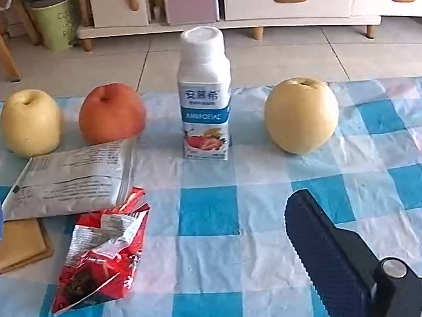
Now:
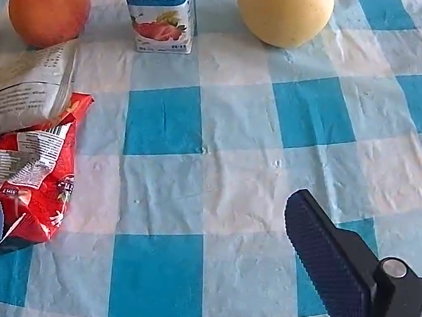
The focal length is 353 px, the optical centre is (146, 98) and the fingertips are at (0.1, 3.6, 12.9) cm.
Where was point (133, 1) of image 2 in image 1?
[188, 119]
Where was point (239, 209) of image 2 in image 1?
[268, 272]
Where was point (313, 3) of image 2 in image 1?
[322, 119]
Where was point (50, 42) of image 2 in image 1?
[110, 144]
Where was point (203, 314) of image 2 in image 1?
out of view
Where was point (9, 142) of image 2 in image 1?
[89, 221]
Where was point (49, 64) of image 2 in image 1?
[111, 161]
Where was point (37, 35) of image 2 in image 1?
[102, 139]
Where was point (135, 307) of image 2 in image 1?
out of view
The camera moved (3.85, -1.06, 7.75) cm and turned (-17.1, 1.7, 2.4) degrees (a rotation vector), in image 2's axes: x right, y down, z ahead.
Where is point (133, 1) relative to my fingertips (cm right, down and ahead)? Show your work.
Match in image 1: (188, 119)
Lens distortion: small
Without the rotation = (188, 119) rotated by (17.1, -1.7, -2.4) degrees = (177, 10)
Shift in x = 177 - 133 = 44 px
Pixels from centre = 177 - 146 = 31 px
Depth = (focal length * move right - pixels from centre * move ahead) / shift = (353 * 3.85 - 31 * 7.75) / 44 = (1359.05 - 240.25) / 44 = 1118.8 / 44 = 25.4 cm
Right of the camera: about -1.0 cm
Down from the camera: about -7.2 cm
From the fingertips = (right, down, depth) - fingertips = (-1.0, -7.2, 25.4) - (0.1, 3.6, 12.9) = (-1.1, -10.8, 12.5) cm
Would closing now pinch that exact spot? no
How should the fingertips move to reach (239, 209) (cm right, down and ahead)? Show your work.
Match in image 1: (268, 272)
Lens distortion: too large to triangulate
Depth: about 20.6 cm
Right of the camera: about 5.7 cm
Down from the camera: about 6.9 cm
From the fingertips = (right, down, depth) - fingertips = (5.7, 6.9, 20.6) - (0.1, 3.6, 12.9) = (5.6, 3.3, 7.7) cm
Would closing now pinch that exact spot? no
